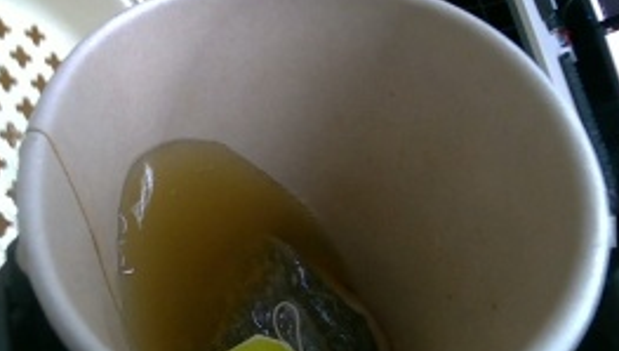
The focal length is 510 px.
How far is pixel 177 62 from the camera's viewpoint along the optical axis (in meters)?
0.097

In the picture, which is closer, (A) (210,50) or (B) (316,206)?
(A) (210,50)

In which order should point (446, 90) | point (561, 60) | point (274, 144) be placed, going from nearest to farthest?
point (446, 90)
point (274, 144)
point (561, 60)

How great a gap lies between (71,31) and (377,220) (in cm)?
12.5

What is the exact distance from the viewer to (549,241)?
81 mm

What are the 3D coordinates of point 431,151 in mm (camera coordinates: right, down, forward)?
(24, -5, 106)

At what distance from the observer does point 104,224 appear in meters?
0.089

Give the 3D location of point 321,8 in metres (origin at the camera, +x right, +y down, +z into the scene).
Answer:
(0.002, -0.033, 0.100)

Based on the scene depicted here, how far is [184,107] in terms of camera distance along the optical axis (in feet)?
0.353

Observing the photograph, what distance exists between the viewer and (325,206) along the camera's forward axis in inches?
5.52

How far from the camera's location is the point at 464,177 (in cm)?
10.0

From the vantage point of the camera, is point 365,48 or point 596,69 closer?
point 365,48

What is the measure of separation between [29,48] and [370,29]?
0.401 feet

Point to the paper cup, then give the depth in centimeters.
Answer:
(314, 196), 14.0 centimeters

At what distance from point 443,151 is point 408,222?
0.023 meters

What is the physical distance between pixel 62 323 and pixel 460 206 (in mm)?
73

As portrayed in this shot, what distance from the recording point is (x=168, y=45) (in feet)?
0.304

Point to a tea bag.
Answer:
[302, 347]

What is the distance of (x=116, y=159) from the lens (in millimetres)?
91
